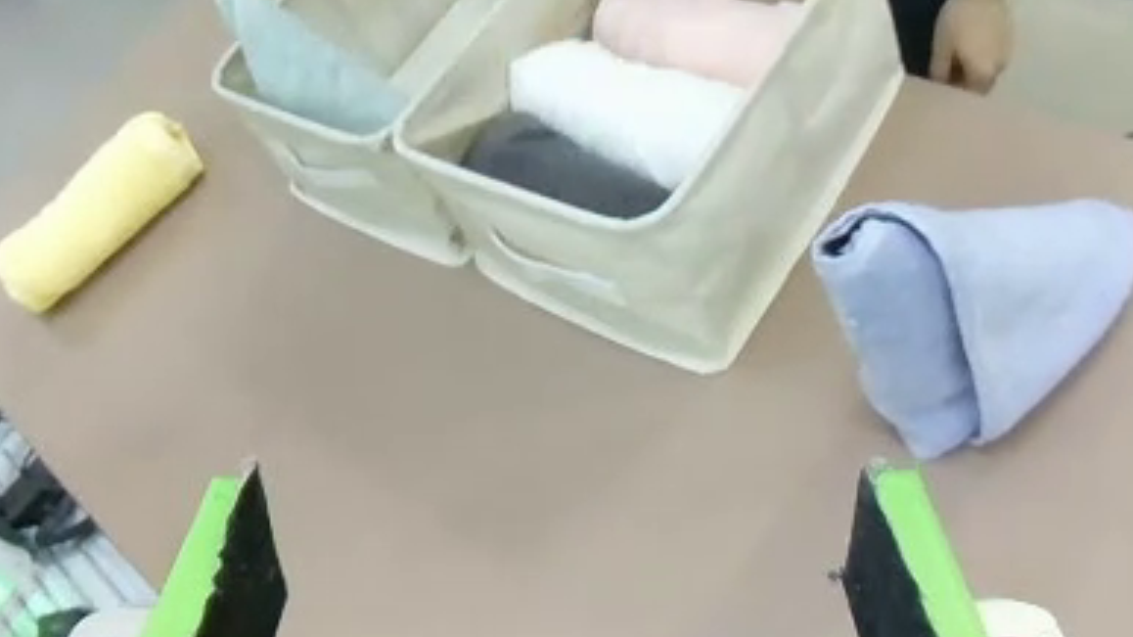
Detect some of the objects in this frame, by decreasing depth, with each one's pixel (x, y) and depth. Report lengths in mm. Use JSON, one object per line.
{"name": "dark gray rolled towel", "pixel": [521, 151], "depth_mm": 704}
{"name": "white rolled towel", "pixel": [658, 124], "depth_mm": 661}

